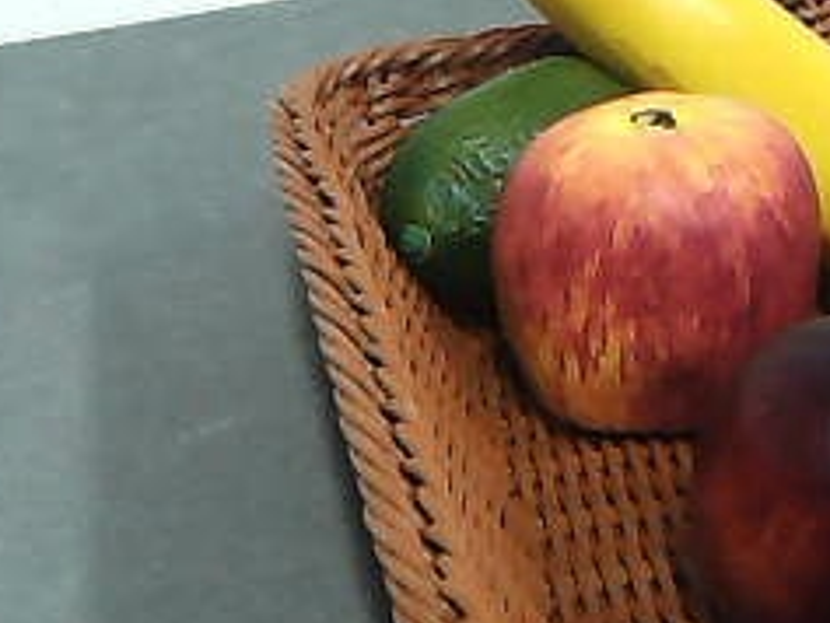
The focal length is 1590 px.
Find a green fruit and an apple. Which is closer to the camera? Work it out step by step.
Green fruit: at (457, 155), depth: about 38.3 cm
Apple: at (660, 211), depth: about 31.8 cm
Compare the depths: 31.8 < 38.3
Closer to the camera: apple
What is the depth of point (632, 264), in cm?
32.0
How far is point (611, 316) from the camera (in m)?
0.327
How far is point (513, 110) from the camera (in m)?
0.388
